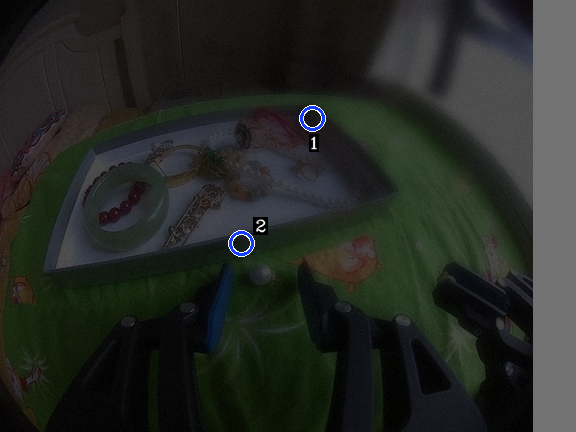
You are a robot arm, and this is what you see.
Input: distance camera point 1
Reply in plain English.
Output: 23.5 cm.
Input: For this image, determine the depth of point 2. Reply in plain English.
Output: It's 11.8 cm away.
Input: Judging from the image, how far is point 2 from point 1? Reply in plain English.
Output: Roughly 19.9 cm.
